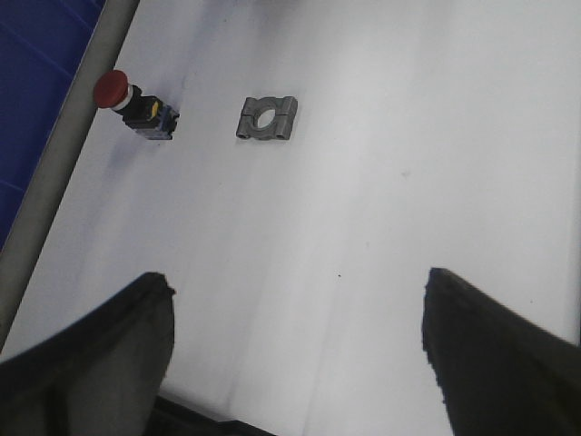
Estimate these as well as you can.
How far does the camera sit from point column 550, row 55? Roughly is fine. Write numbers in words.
thirty-one centimetres

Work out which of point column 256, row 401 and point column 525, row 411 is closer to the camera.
point column 525, row 411

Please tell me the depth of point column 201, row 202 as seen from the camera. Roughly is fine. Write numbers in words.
forty-one centimetres

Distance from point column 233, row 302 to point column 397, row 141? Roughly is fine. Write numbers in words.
eighteen centimetres

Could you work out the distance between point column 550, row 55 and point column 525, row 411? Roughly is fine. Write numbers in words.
thirty-one centimetres

